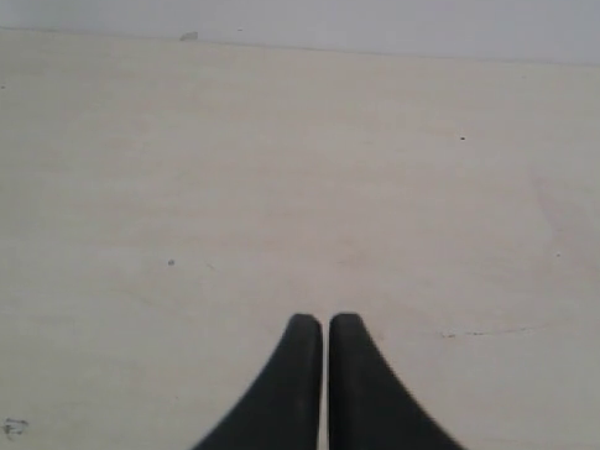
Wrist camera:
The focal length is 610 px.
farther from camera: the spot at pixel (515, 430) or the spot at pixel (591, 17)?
The spot at pixel (591, 17).

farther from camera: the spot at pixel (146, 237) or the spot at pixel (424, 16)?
The spot at pixel (424, 16).

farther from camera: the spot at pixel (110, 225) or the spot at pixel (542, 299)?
The spot at pixel (110, 225).

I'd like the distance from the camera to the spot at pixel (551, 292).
36.3 cm.

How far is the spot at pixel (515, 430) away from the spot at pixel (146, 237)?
24.9 cm.

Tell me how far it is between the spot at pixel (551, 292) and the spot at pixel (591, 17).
36.7 cm.

